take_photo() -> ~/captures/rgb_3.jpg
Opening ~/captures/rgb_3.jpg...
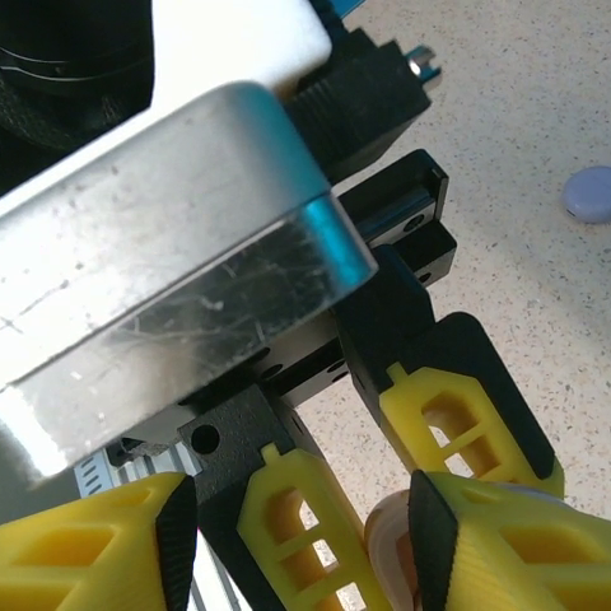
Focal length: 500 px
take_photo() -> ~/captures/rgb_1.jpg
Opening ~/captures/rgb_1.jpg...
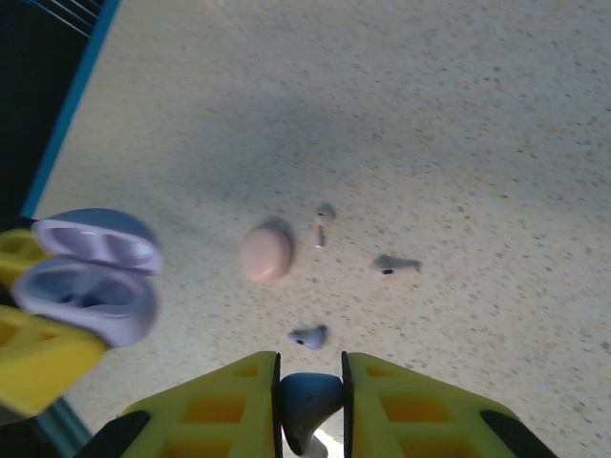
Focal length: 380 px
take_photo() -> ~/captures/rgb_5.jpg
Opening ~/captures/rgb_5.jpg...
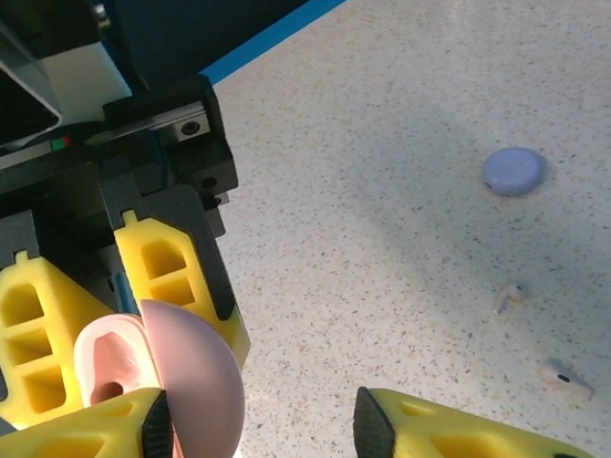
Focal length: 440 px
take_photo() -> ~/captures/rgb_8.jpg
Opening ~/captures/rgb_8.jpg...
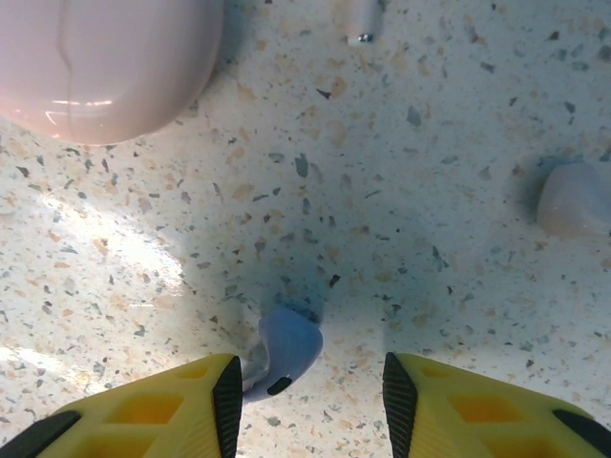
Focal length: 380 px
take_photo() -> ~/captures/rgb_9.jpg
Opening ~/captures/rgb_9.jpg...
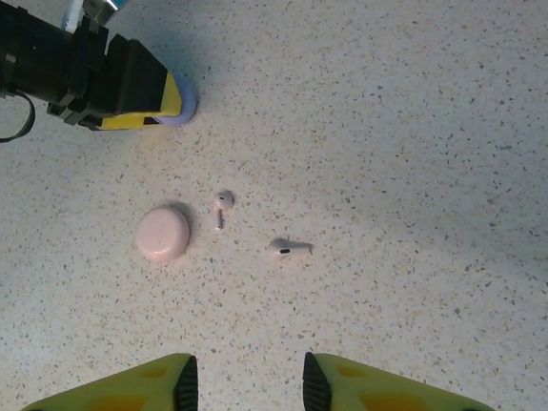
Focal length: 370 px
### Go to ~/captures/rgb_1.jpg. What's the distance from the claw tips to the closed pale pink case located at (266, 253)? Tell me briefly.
Looks like 8.7 in.

